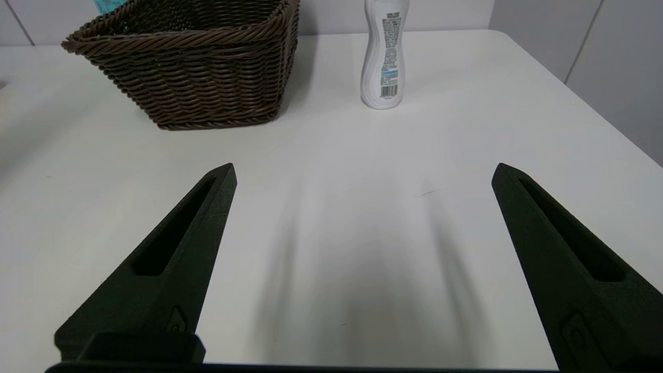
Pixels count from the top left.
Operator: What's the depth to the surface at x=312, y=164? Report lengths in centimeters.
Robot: About 33.6 centimeters.
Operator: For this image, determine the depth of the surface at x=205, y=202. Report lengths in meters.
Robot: The depth is 0.110 meters.
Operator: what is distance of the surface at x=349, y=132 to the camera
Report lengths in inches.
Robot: I'd estimate 14.6 inches.
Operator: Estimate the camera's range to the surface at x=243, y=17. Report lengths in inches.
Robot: 20.3 inches from the camera.
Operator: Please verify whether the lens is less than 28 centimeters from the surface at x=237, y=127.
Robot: no
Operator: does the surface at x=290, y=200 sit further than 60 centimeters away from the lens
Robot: no
